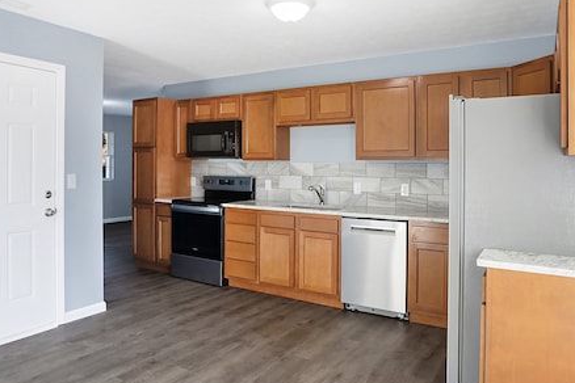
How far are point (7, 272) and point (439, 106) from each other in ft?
12.2

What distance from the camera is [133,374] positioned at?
2800 mm

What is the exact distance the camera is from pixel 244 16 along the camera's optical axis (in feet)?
10.5

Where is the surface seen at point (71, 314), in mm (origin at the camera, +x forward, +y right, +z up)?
(3681, -1807, -1017)

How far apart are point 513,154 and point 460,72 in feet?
5.90

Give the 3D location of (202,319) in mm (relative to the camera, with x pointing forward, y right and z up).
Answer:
(3782, -726, -1085)

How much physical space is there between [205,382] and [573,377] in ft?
6.28

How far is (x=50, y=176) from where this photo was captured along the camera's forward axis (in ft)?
11.3

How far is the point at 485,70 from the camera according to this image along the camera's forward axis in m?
3.66

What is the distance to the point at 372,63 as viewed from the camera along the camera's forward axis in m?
4.45

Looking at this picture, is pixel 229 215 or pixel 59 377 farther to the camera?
pixel 229 215

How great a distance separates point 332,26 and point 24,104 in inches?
97.3

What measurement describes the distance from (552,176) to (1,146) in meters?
3.51

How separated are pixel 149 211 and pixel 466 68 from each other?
158 inches

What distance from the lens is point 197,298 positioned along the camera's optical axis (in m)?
4.39

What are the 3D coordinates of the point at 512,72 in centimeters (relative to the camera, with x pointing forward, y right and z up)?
(353, 186, 99)

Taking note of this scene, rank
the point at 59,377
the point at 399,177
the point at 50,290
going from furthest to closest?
the point at 399,177, the point at 50,290, the point at 59,377

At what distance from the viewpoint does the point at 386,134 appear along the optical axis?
4.07m

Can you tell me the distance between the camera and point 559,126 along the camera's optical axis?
208 cm

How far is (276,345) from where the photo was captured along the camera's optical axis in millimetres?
3270

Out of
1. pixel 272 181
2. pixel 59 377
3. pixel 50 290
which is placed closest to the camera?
pixel 59 377

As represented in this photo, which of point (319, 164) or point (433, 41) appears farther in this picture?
point (319, 164)

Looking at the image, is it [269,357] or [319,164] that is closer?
[269,357]
